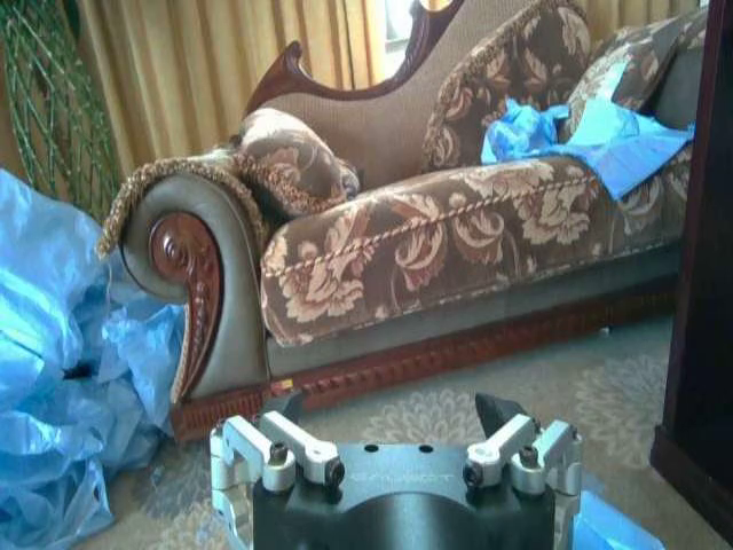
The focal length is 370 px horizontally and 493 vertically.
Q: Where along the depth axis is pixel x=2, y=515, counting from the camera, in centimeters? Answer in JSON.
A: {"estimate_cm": 86.6}
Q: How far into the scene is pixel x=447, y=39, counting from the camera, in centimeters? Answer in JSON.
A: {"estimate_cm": 180.0}
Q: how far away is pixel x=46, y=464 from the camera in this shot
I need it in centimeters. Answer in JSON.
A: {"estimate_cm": 89.2}
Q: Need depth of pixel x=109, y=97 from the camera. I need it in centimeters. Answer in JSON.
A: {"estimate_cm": 182.5}
